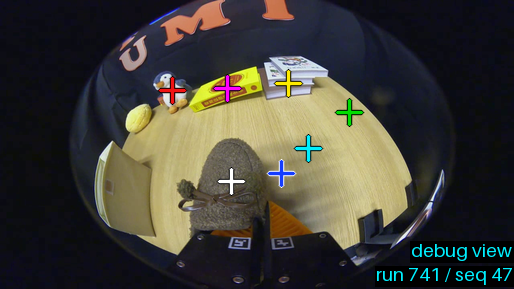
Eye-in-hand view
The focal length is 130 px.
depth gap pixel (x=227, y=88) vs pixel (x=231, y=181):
235 mm.
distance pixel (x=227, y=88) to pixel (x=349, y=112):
379 mm.
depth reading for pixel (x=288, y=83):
341 mm.
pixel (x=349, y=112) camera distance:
309 mm.
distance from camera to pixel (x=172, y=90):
399 mm.
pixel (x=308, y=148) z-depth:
268 mm.
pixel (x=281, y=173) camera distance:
246 mm.
